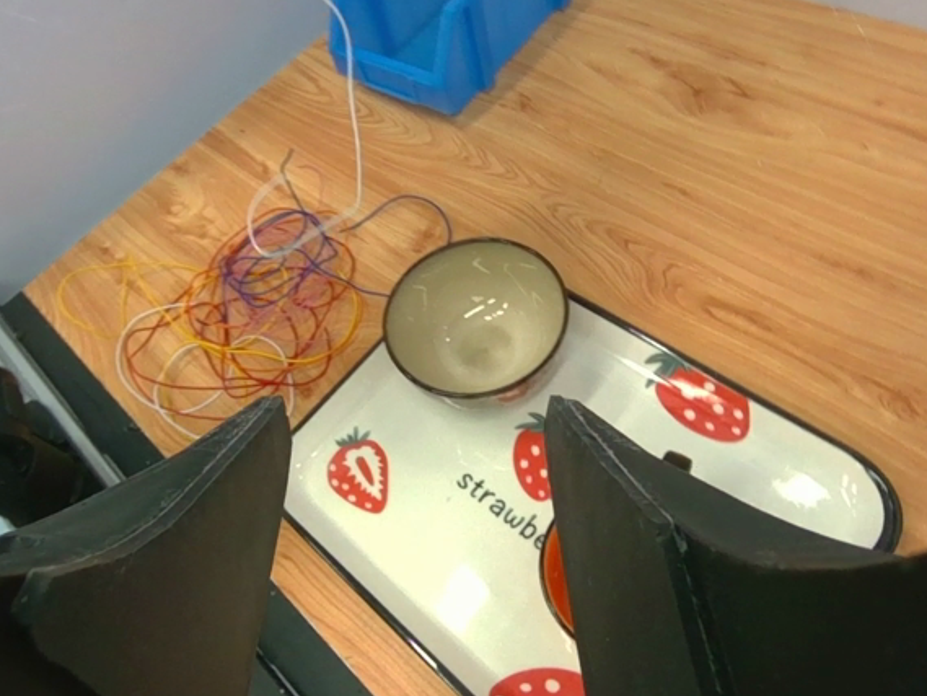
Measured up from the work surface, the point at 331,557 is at 19 millimetres.
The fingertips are 342 millimetres off the work surface.
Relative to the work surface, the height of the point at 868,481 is 15 millimetres.
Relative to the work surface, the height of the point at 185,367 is 0 millimetres.
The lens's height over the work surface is 474 millimetres.
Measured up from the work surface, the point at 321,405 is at 19 millimetres.
